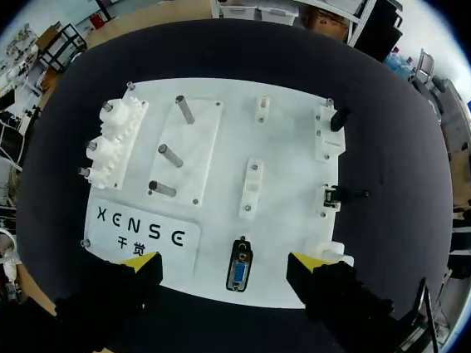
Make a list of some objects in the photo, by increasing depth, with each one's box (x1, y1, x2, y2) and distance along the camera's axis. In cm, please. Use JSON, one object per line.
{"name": "metal peg", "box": [149, 180, 177, 197], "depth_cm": 12.5}
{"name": "metal peg", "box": [158, 144, 184, 169], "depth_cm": 12.9}
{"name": "metal peg", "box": [175, 96, 195, 124], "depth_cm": 13.5}
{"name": "white plastic block", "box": [314, 105, 346, 162], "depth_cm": 15.4}
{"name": "white plastic block", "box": [238, 158, 264, 220], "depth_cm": 17.2}
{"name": "white plastic block", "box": [255, 96, 270, 124], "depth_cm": 17.3}
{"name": "white assembly board", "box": [85, 78, 345, 308], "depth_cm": 17.3}

